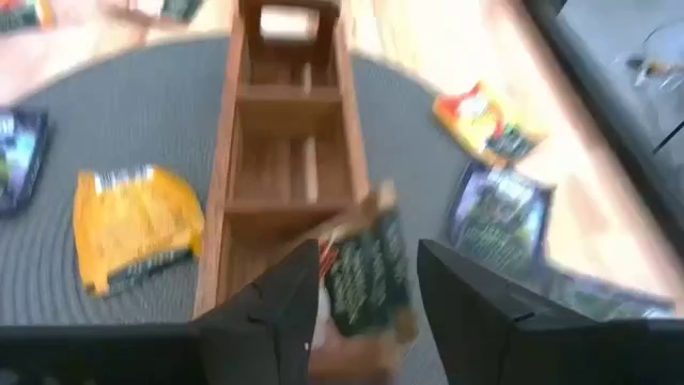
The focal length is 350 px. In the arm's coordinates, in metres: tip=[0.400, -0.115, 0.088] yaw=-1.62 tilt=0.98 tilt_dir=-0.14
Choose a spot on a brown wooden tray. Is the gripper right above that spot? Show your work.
Brown wooden tray: at (291, 174)
Going straight down, the gripper lands at: (355, 289)
Gap right in the image ≈ -0.032 m
Gap up in the image ≈ 0.093 m
Image right, in the arm's axes = (cos(yaw), sin(yaw)) = (cos(-1.62), sin(-1.62)) = (-0.049, -0.999)
Image up, in the arm's axes = (-sin(yaw), cos(yaw)) = (0.999, -0.049)
Move = gap right × image right + gap up × image up = -0.032 × (-0.049, -0.999) + 0.093 × (0.999, -0.049) = (0.094, 0.027) m
New position = tip + move = (0.400, -0.115) + (0.094, 0.027) = (0.494, -0.088) m
Length of the move = √(0.094² + 0.027²) = 0.098 m
Lined up (within 0.02 m)? 0.098 ≥ 0.02, so no
